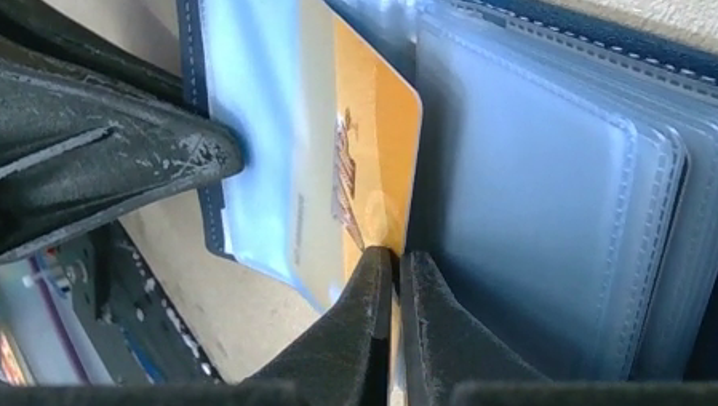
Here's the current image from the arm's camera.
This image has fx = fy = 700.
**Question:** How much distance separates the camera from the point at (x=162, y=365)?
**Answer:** Depth: 35.3 centimetres.

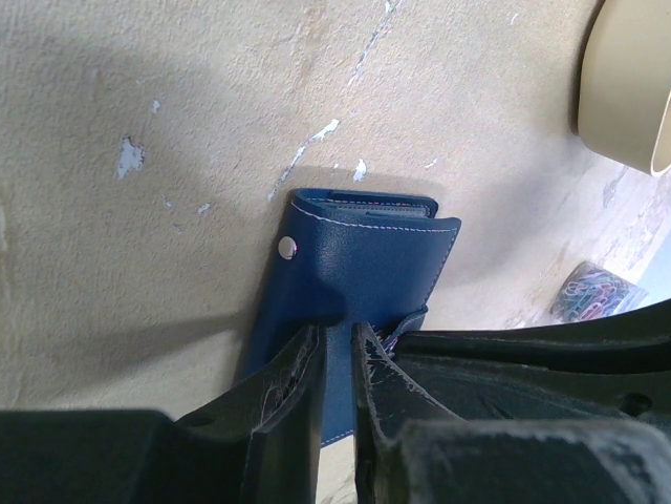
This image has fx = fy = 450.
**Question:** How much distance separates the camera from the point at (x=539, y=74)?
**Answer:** Depth: 18.7 centimetres.

